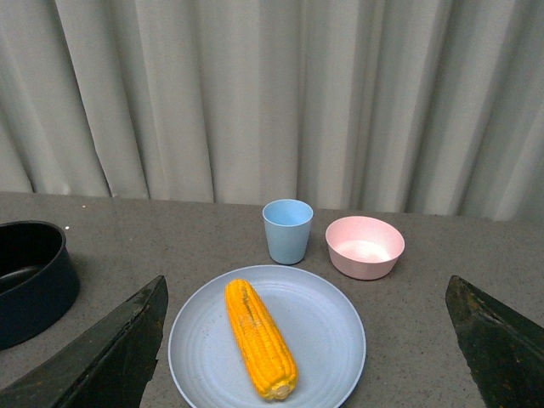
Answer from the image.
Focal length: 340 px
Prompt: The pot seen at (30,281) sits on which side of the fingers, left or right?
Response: left

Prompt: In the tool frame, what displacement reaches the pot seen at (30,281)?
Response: left by 0.294 m, down by 0.203 m, forward by 0.221 m

